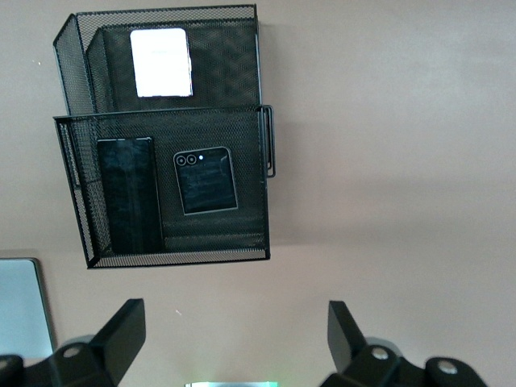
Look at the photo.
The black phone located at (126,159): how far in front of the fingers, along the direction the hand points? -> Roughly 23.9 cm.
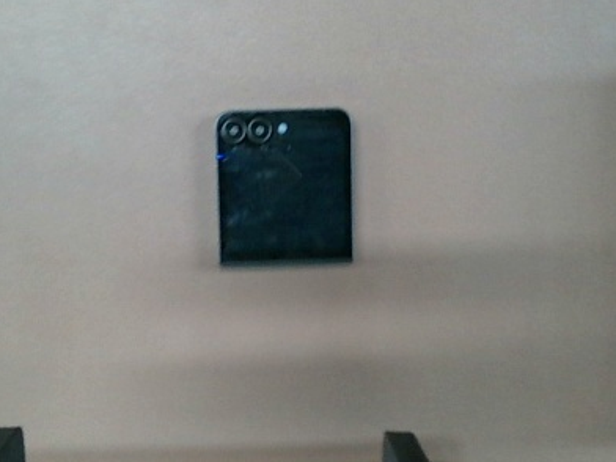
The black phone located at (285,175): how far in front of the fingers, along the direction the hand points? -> Roughly 17.4 cm.
